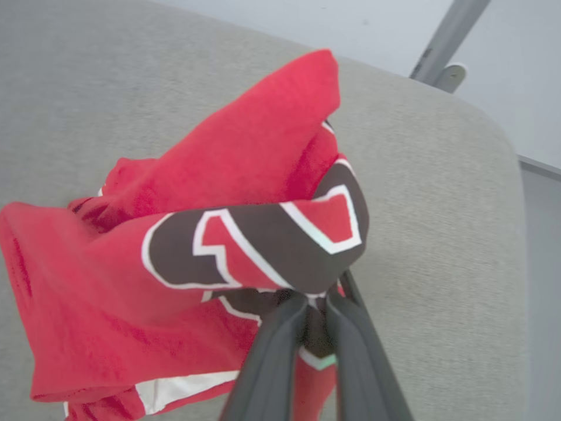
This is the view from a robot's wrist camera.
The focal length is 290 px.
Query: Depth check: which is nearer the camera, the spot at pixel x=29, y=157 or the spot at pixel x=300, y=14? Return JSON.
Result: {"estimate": "spot at pixel x=29, y=157"}
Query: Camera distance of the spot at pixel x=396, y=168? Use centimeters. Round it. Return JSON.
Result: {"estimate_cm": 29}
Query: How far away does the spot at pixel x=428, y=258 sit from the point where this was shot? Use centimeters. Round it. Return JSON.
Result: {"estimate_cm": 25}
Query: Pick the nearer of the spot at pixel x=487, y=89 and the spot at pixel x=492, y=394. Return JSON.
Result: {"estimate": "spot at pixel x=492, y=394"}
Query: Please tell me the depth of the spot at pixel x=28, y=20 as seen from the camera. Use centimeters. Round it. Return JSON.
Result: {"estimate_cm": 31}
